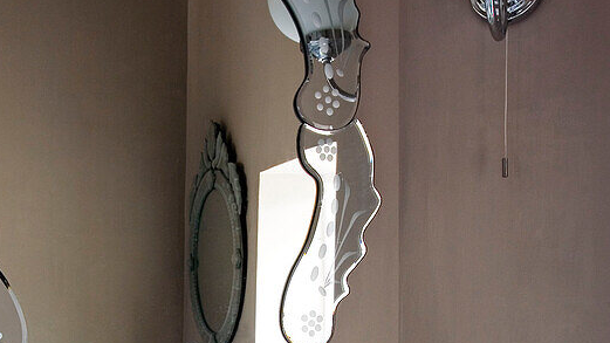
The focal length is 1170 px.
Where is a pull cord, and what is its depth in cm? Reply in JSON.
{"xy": [506, 145], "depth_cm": 125.5}
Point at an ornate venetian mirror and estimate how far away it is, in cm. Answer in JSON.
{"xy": [124, 127], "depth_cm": 119.7}
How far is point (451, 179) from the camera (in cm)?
130.2
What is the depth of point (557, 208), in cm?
122.2
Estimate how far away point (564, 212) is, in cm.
121.7
